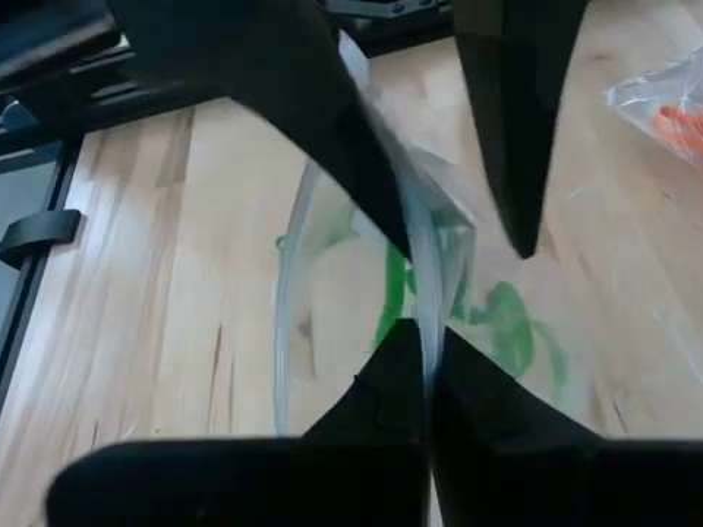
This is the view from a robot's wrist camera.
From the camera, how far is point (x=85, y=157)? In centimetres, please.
approximately 38.4 centimetres
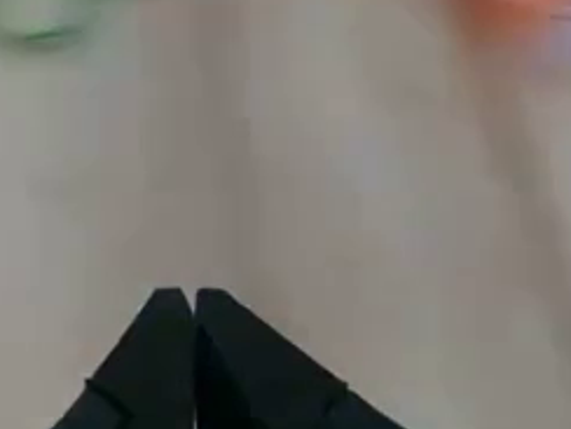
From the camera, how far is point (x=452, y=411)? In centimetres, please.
approximately 25.5 centimetres
